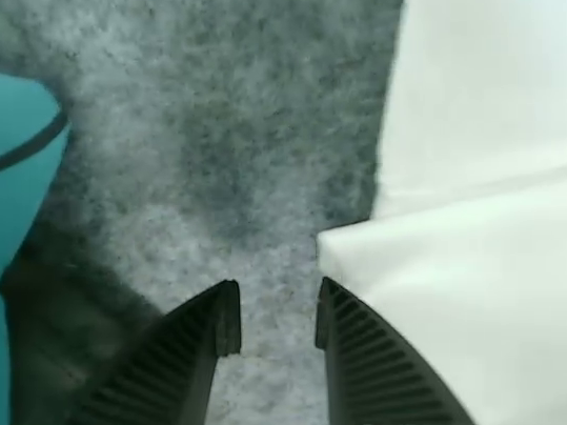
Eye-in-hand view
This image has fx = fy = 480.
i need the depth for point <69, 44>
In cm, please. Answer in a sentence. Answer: Seen from the camera, point <69, 44> lies at a depth of 11.9 centimetres.
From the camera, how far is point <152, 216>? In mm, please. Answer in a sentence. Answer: The camera sees point <152, 216> at a depth of 140 millimetres.
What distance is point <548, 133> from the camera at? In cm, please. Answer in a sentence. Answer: The range from the camera to point <548, 133> is 14.0 centimetres.
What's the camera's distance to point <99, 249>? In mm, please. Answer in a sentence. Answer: In camera coordinates, point <99, 249> has a depth of 143 millimetres.
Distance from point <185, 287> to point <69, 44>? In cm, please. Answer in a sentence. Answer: The actual distance between point <69, 44> and point <185, 287> is close to 7.7 centimetres.
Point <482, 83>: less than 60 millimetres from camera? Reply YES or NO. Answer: NO
